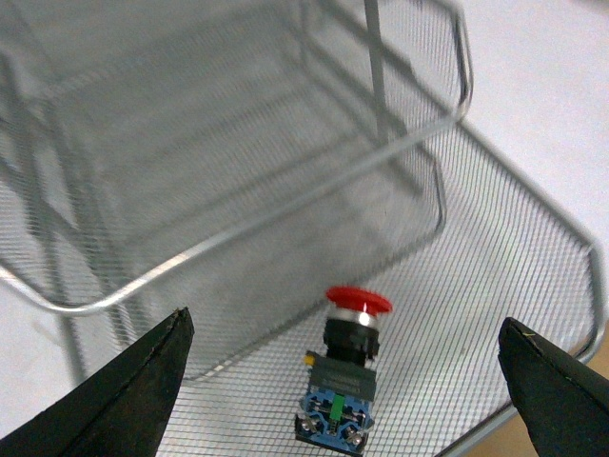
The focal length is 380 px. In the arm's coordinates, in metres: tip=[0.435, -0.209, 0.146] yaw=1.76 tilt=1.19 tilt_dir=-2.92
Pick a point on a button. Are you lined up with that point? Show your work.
Button: pixel (347, 382)
Where the gripper would land if it went straight down: (335, 419)
Error right in the image ~ 0.008 m
Error up in the image ~ 0.018 m
Image right, in the arm's axes = (cos(yaw), sin(yaw)) = (cos(1.76), sin(1.76)) = (-0.188, 0.982)
Image up, in the arm's axes = (-sin(yaw), cos(yaw)) = (-0.982, -0.188)
Move = error right * image right + error up * image up = 0.008 * (-0.188, 0.982) + 0.018 * (-0.982, -0.188) = (-0.019, 0.004) m
Target = tip + move = (0.435, -0.209) + (-0.019, 0.004) = (0.416, -0.205) m
Length of the move = sqrt((-0.019)**2 + 0.004**2) = 0.019 m
Lined up (within 0.02 m)? 0.019 < 0.02, so yes
